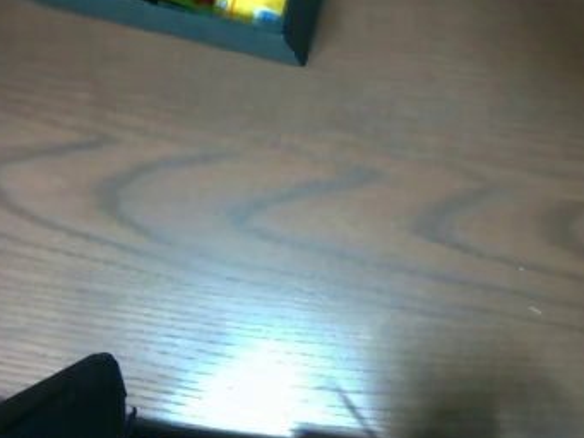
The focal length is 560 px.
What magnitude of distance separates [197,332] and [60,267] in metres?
0.112

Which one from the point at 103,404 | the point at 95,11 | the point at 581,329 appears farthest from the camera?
the point at 95,11

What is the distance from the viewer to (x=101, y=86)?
1.431ft

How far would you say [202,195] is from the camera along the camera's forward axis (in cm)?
42.5

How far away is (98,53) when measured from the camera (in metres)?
0.436

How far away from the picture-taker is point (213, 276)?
0.425m

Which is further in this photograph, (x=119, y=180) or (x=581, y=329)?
(x=119, y=180)

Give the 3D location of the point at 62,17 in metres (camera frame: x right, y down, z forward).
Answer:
(-0.169, -0.151, 0.440)

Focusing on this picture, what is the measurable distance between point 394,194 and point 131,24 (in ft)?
0.760

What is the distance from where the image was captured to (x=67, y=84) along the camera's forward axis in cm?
44.0

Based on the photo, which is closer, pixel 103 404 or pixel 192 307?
pixel 103 404

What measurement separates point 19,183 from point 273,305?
0.686 ft

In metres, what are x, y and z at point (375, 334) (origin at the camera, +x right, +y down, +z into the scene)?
(0.062, 0.084, 0.407)

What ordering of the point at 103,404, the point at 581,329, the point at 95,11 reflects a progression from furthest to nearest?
the point at 95,11 > the point at 581,329 > the point at 103,404

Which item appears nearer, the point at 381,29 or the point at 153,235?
the point at 381,29

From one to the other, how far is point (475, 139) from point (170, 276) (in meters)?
0.246

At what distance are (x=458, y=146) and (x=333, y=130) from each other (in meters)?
0.093

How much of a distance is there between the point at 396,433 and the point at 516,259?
15.5cm

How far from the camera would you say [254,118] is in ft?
1.371

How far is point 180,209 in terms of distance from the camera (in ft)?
1.406

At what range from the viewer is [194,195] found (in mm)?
426

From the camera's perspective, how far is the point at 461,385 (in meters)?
0.397

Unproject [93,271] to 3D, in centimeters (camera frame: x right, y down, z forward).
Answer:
(-14.3, 3.8, 44.0)
